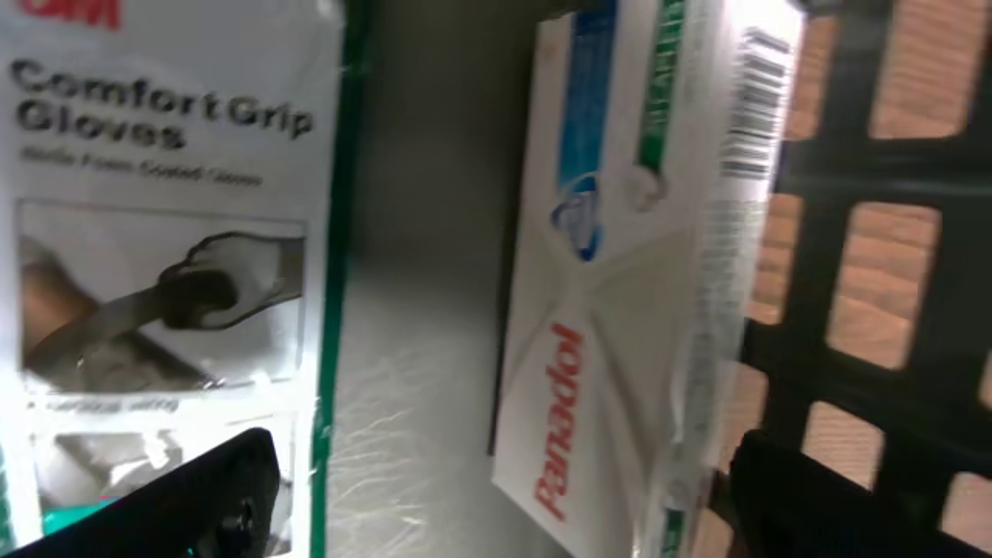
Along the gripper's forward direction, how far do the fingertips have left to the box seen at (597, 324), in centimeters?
2.3
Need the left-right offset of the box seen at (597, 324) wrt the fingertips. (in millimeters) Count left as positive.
-22
